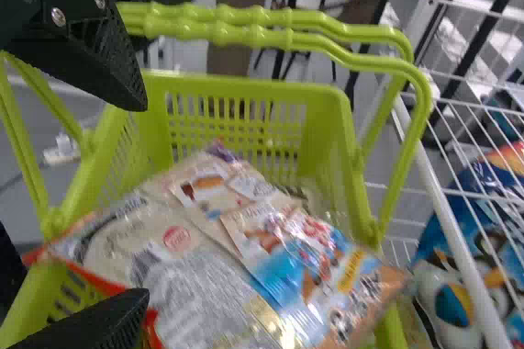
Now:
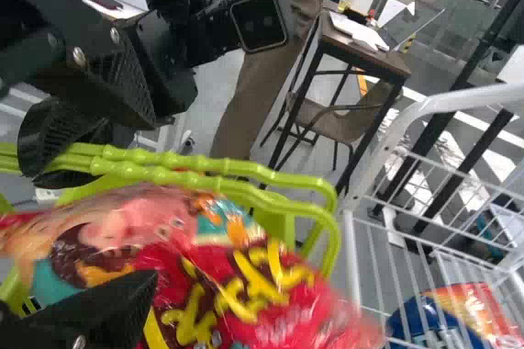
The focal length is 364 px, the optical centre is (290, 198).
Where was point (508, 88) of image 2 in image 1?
out of view
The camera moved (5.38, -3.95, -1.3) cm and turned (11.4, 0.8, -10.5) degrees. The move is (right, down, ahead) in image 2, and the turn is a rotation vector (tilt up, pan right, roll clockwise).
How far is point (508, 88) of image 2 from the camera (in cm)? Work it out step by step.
Same point in image 1: out of view, so can't triangulate
Depth by eye ≈ 36.0 cm
